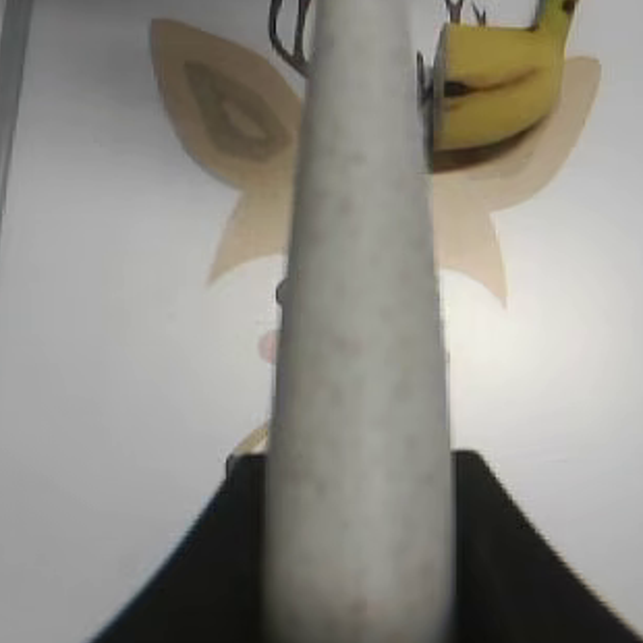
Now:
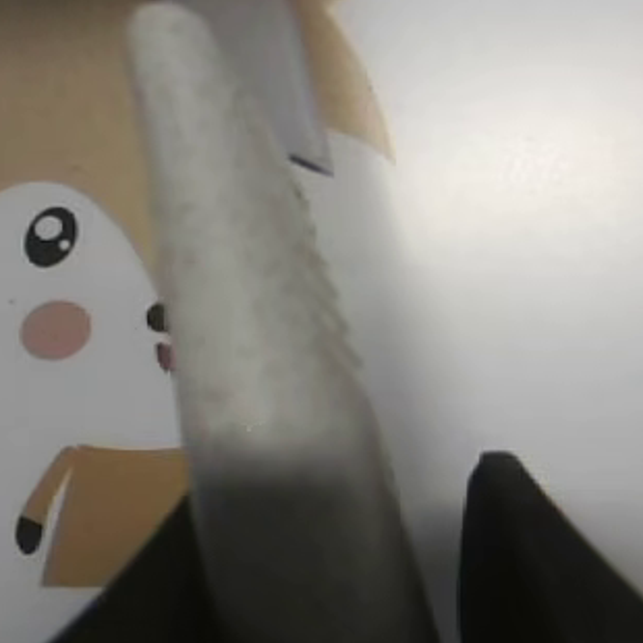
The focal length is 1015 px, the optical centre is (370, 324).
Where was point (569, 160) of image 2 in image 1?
[602, 338]
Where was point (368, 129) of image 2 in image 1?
[495, 285]
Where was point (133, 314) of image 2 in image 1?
hidden
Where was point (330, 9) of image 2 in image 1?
[491, 215]
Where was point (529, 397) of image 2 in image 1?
[551, 459]
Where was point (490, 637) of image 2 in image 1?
on the gripper
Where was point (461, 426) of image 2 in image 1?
[510, 465]
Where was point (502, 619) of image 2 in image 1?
on the gripper
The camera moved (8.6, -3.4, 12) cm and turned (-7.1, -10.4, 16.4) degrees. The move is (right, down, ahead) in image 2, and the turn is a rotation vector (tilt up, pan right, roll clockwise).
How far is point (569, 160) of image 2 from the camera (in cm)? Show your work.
Match in image 1: (602, 338)
Lens distortion: small
Without the rotation = (602, 338) rotated by (7.1, 10.4, -16.4) degrees = (783, 112)
Shift in x = 783 - 569 = 214 px
Pixels from centre = 783 - 370 = 413 px
Depth = (focal length * move right - pixels from centre * move ahead) / shift = (1015 * 8.6 - 413 * 12) / 214 = (8729 - 4956) / 214 = 3773 / 214 = 17.6 cm
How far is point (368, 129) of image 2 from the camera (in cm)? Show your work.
Match in image 1: (495, 285)
Lens distortion: small
Without the rotation = (495, 285) rotated by (7.1, 10.4, -16.4) degrees = (654, 92)
Shift in x = 654 - 368 = 286 px
Pixels from centre = 654 - 370 = 284 px
Depth = (focal length * move right - pixels from centre * move ahead) / shift = (1015 * 8.6 - 284 * 12) / 286 = (8729 - 3408) / 286 = 5321 / 286 = 18.6 cm
